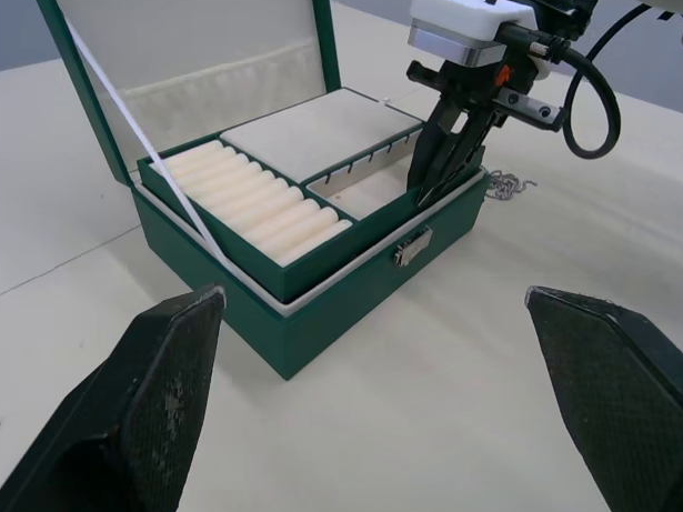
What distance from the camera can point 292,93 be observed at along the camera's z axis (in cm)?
40.1

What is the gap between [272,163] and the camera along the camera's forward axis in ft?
1.06

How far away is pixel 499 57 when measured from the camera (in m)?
0.24

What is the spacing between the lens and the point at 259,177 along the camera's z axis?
312mm

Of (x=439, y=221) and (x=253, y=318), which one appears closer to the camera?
(x=253, y=318)

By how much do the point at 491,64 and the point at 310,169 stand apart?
138mm

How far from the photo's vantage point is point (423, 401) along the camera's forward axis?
0.26m

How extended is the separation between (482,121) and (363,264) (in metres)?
0.12

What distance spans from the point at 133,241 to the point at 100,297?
2.37 inches

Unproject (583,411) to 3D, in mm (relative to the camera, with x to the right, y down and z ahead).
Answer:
(46, 30, 82)

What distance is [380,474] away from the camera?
230 millimetres

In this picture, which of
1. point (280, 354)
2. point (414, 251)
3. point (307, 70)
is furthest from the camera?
point (307, 70)

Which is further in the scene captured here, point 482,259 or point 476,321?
point 482,259

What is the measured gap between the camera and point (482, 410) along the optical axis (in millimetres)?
260

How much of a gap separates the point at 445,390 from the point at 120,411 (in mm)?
240

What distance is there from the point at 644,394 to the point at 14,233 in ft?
1.38

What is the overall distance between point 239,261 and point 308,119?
0.17 m

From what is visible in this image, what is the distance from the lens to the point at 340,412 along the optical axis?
0.25 meters

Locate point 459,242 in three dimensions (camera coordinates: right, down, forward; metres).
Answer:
(0.100, -0.011, 0.372)

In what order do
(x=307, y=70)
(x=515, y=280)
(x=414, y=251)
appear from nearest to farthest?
(x=414, y=251) < (x=515, y=280) < (x=307, y=70)

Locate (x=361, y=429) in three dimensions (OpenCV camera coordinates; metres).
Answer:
(0.011, 0.098, 0.248)

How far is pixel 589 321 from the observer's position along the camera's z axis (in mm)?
74

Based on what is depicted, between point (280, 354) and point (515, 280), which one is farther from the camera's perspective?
point (515, 280)
